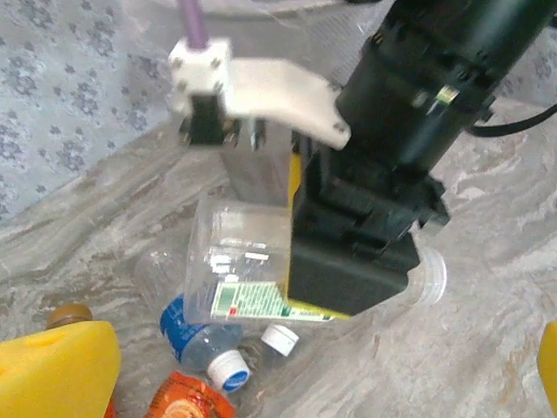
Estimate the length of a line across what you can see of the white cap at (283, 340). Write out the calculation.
Actual size ≈ 2.8 cm
Opposite edges: (267, 329), (292, 347)
Size in the image = √((292 − 267)² + (347 − 329)²) = 31 px
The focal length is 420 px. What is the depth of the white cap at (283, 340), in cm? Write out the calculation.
Depth = focal length × actual size ÷ size in the image = 420 × 2.8 ÷ 31 = 37.9 cm
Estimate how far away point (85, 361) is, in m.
0.081
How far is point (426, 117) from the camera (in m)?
0.171
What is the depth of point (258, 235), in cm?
22.5
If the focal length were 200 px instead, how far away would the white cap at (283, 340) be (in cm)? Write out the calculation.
Depth = focal length × actual size ÷ size in the image = 200 × 2.8 ÷ 31 = 18.1 cm
